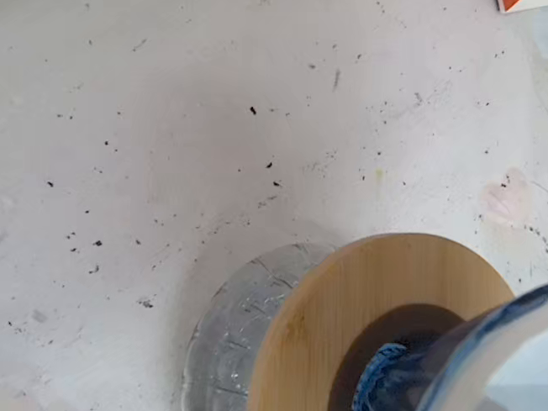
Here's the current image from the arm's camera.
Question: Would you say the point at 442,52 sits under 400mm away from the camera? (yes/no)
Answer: Yes

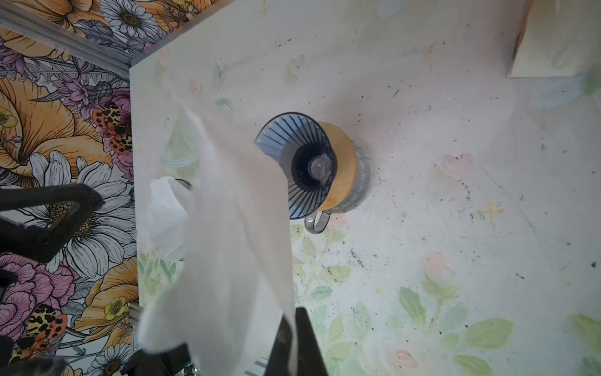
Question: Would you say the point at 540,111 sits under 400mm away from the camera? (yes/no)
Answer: Yes

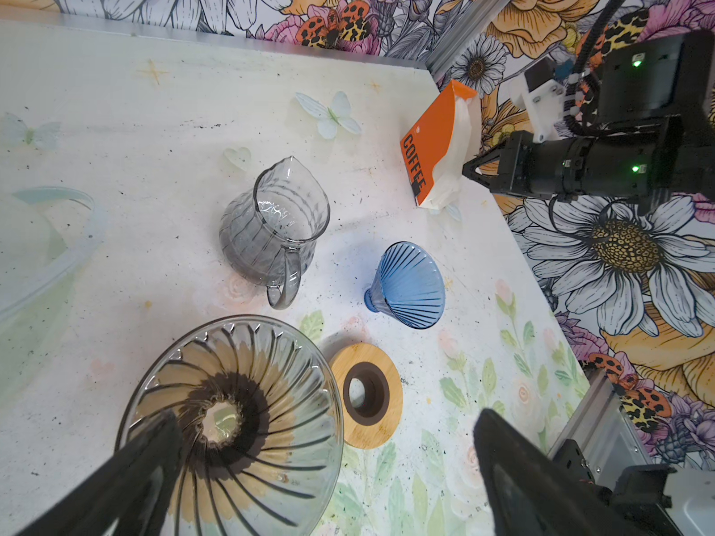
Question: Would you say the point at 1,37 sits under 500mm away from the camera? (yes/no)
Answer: Yes

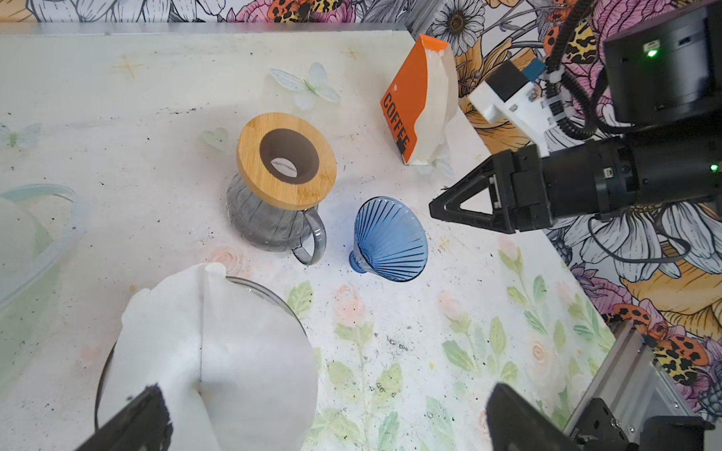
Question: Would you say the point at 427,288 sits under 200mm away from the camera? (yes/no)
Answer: No

